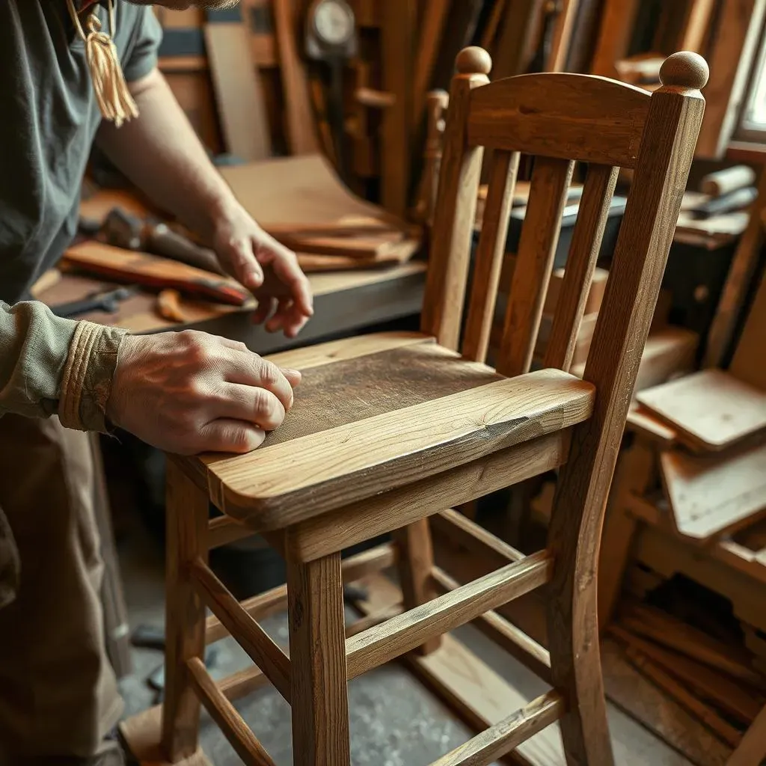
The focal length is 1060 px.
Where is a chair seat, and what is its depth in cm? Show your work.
Location: (384, 424)
Edges: (197, 473), (589, 384)
Apparent size = sqrt((589 - 197)^2 + (473 - 384)^2) = 402 px
Real size: about 35.8 cm
Depth = focal length * real size / apparent size = 1060 * 35.8 / 402 = 94.4 cm
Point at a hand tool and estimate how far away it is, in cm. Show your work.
Location: (154, 272)
Edges: (66, 250), (250, 296)
Apparent size = sqrt((250 - 66)^2 + (296 - 250)^2) = 190 px
Real size: about 23.7 cm
Depth = focal length * real size / apparent size = 1060 * 23.7 / 190 = 132.2 cm
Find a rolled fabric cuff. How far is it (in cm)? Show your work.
Location: (89, 376)
Edges: (78, 429), (99, 325)
Apparent size = sqrt((99 - 78)^2 + (429 - 325)^2) = 106 px
Real size: about 9.1 cm
Depth = focal length * real size / apparent size = 1060 * 9.1 / 106 = 91.0 cm
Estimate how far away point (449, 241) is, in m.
1.135
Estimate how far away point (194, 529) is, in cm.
113.5
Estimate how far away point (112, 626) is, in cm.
136.9
